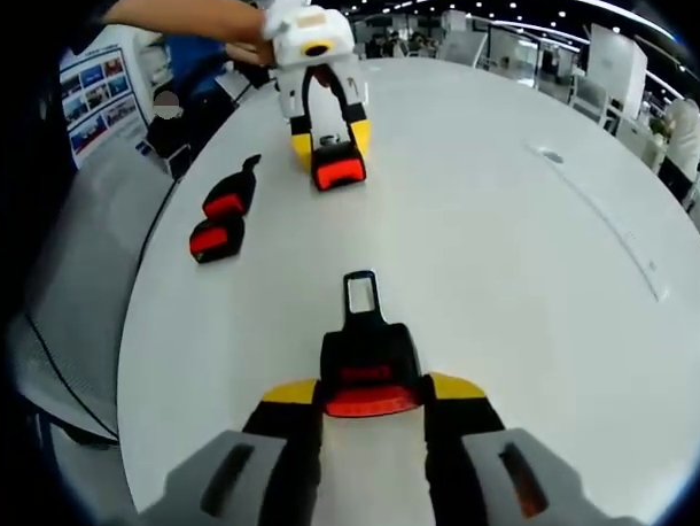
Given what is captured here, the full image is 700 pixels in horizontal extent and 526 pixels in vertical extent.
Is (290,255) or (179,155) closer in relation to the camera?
(290,255)

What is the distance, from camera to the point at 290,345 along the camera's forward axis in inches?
5.72

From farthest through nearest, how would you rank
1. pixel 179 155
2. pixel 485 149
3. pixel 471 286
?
pixel 179 155
pixel 485 149
pixel 471 286

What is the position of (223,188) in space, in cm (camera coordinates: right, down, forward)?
(-13.9, -8.1, 23.1)

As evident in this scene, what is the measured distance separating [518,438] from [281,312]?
0.15 metres

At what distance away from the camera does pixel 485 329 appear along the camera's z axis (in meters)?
0.13

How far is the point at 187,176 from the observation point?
1.244 ft

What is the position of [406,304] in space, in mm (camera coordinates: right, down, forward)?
(36, 26, 149)

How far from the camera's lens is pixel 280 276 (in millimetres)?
181

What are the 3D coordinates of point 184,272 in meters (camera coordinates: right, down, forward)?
(-0.171, 0.008, 0.207)

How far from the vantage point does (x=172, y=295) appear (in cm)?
19.2

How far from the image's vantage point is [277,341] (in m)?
0.15

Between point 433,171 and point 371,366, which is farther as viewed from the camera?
point 433,171

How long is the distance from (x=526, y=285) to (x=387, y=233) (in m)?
0.11

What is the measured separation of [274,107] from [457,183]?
1.945 ft

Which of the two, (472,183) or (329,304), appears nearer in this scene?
(329,304)

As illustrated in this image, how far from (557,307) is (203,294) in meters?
0.28

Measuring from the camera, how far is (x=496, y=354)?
0.12m

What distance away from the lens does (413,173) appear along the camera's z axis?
0.23 m

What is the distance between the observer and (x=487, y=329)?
128 mm

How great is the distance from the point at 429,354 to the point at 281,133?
421mm

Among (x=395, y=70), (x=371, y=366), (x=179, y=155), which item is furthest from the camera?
(x=179, y=155)

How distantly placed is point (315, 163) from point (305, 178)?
44mm
